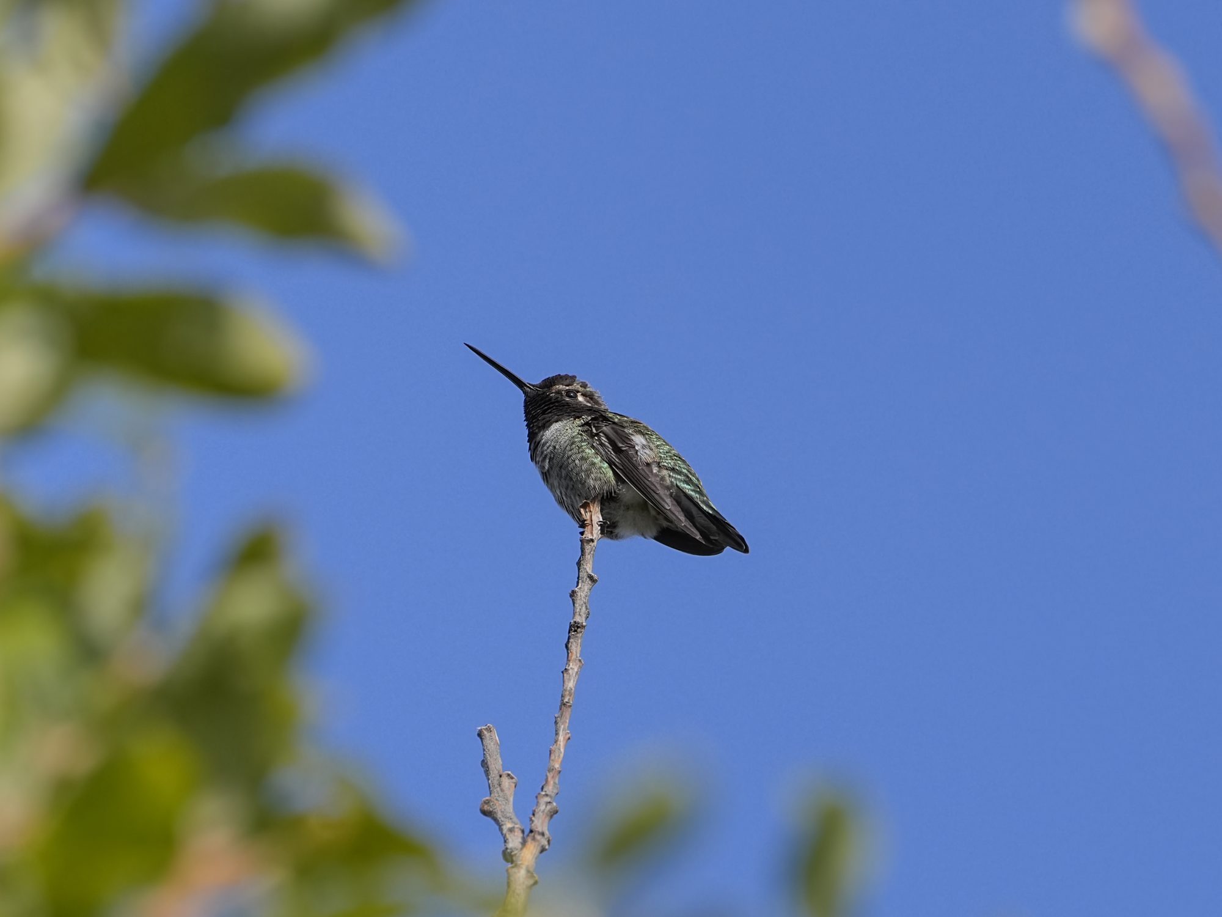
Give the true size of the thin branch seen at (500, 793) along its longest axis. Report lengths in cm.
Answer: 4.1
When you look at this picture and think about how far things are from the camera, which would you say is nearer, the blurred green leaf seen at (264, 203) or the thin branch seen at (500, 793)?
Answer: blurred green leaf
